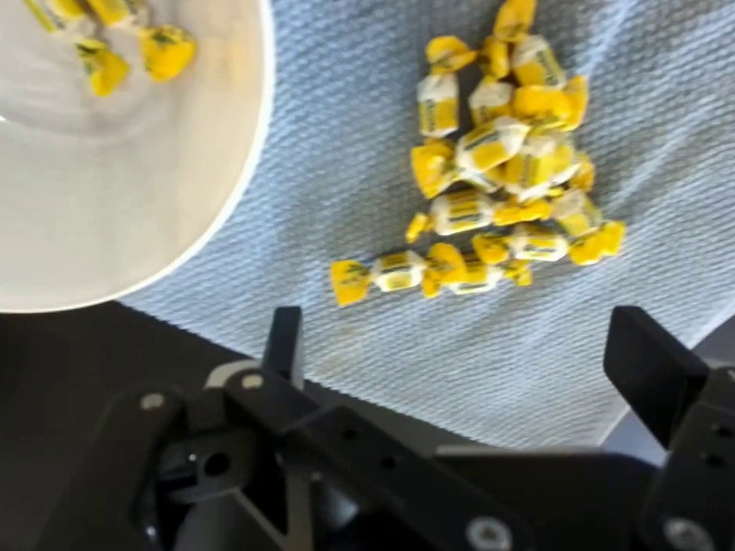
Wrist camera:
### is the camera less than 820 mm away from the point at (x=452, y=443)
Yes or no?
Yes.

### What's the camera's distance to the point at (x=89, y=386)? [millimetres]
303 mm.

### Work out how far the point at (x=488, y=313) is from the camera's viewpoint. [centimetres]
29.5 cm.

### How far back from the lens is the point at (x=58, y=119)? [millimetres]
211 mm.

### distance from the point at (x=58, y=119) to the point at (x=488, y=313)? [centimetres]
21.4 cm.

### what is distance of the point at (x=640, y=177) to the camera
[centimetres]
25.7 cm.

